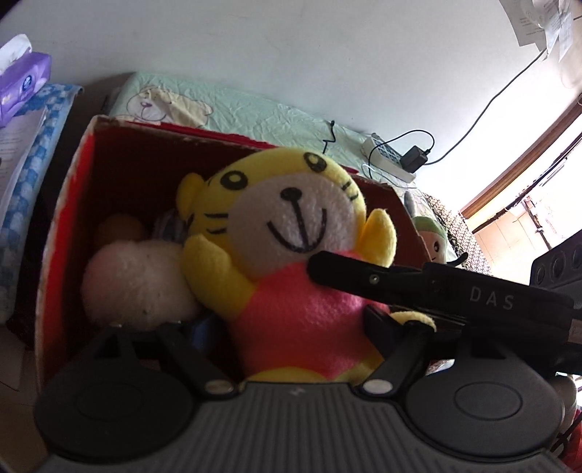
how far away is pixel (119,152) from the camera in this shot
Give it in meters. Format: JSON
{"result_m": 0.153}
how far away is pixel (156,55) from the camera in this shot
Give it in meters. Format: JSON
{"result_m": 0.380}
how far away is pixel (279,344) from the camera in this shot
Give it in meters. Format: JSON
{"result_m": 0.120}
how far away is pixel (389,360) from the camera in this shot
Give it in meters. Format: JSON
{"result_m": 0.072}
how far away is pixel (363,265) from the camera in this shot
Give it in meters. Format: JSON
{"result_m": 0.125}
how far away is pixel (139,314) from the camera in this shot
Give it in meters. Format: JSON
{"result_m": 0.107}
